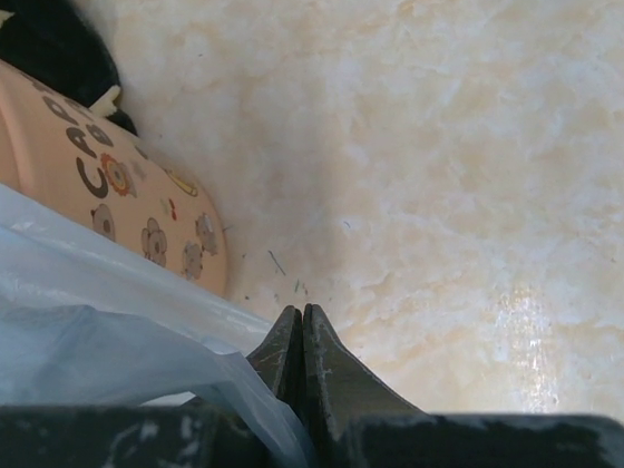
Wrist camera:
camera depth of the spot at 288,114: 0.411 meters
sensor-to-spot at 247,108 distance: 0.420 meters
measured depth of the spot at 155,23: 0.449 meters
range to the spot at 526,167: 0.364 meters
camera proximity the spot at 237,80 vs the spot at 607,319: the spot at 607,319
depth reading for the spot at 591,408: 0.338 meters
the spot at 247,108 to the spot at 607,319 dist: 0.328 meters
the spot at 155,23 distance from the spot at 591,408: 0.483 meters
